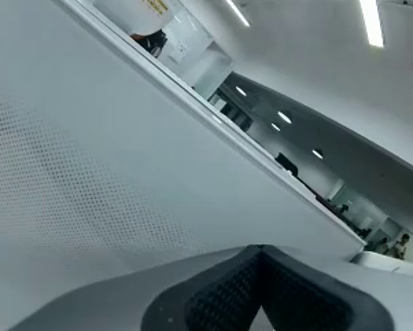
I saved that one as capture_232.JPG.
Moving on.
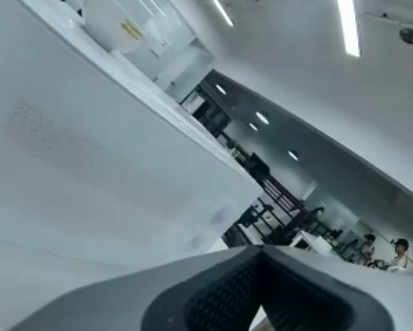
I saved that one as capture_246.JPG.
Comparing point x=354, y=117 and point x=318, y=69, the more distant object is point x=318, y=69.
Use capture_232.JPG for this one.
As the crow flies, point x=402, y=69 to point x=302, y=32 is two hundred thirty-three centimetres.
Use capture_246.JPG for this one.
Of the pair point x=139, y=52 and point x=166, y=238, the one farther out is point x=139, y=52.
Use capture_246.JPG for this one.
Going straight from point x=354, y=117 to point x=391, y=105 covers sixty-seven centimetres.
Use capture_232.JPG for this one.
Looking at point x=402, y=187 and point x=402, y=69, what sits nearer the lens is point x=402, y=69.
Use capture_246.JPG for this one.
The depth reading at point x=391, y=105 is two hundred thirty-six centimetres.
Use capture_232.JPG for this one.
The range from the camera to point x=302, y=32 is three hundred sixty-four centimetres.
